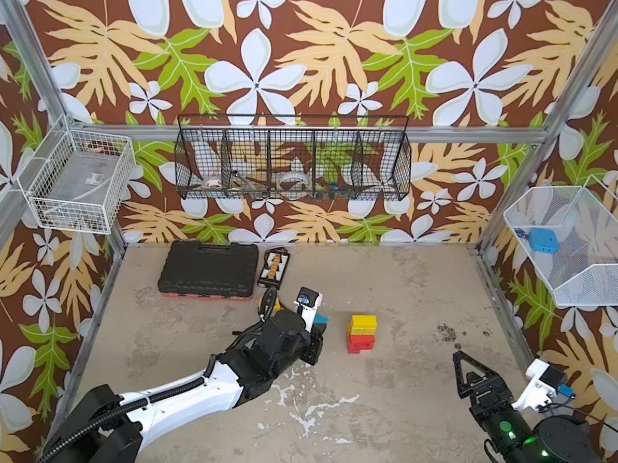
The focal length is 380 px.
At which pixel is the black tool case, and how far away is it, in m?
(197, 270), 1.105 m
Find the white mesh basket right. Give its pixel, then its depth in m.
(589, 249), 0.830 m
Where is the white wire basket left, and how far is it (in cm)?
(77, 180), 86.9 cm
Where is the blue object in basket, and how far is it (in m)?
(541, 239), 0.878 m
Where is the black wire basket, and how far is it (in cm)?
(270, 156), 98.7 cm
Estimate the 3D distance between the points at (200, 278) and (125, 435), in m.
0.681
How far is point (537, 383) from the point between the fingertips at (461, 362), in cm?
11.6
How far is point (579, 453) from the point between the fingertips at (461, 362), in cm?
22.1
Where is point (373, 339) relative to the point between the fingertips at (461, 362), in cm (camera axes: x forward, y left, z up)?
28.6, 8.7, -0.1
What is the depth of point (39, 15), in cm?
76.7
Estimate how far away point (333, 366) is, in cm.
96.6
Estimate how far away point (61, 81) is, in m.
0.868
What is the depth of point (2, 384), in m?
0.735
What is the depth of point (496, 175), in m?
1.064
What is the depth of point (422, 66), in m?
0.838
